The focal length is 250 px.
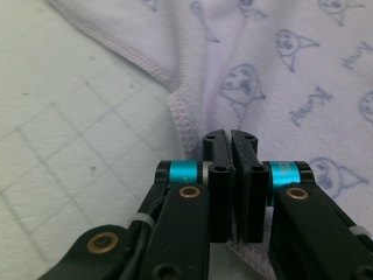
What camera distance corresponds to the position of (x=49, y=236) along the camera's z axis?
10.4 centimetres

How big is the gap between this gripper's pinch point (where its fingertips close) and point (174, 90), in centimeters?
4.1

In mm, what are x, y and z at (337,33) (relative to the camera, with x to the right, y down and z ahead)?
(98, -70, 158)

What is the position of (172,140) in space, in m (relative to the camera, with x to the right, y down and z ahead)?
(-0.006, 0.000, 0.110)

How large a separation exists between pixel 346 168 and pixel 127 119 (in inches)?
3.99

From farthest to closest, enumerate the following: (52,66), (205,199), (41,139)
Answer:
(52,66)
(41,139)
(205,199)

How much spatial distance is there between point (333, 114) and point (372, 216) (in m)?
0.049

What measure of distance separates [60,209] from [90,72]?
2.90 inches

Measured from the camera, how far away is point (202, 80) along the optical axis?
0.406 feet

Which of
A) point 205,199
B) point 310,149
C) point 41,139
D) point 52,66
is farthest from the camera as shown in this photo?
point 52,66

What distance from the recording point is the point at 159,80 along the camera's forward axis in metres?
0.138

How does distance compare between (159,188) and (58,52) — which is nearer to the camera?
(159,188)

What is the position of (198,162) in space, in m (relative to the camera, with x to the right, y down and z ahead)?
(0.004, 0.008, 0.086)

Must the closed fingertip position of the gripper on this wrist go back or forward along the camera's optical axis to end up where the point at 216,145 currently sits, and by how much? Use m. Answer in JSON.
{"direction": "back", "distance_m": 0.022}

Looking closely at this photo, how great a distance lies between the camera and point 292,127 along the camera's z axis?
0.111 meters

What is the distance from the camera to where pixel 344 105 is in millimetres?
121

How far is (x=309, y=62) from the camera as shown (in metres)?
0.141

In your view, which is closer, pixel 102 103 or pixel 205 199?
pixel 205 199

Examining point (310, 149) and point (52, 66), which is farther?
point (52, 66)

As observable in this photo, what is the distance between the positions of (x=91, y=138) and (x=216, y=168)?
0.071 m

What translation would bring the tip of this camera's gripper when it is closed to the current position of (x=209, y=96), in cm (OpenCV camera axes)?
(-0.6, -2.9, 0.9)

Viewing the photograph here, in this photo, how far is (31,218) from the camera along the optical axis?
108 mm

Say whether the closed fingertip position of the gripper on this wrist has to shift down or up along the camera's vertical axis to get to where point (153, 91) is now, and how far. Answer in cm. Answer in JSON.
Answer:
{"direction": "up", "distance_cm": 3.3}

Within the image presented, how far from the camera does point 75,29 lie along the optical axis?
0.517 ft

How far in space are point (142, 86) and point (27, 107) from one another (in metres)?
0.059

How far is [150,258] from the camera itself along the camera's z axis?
0.051 metres

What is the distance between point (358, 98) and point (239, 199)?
94 mm
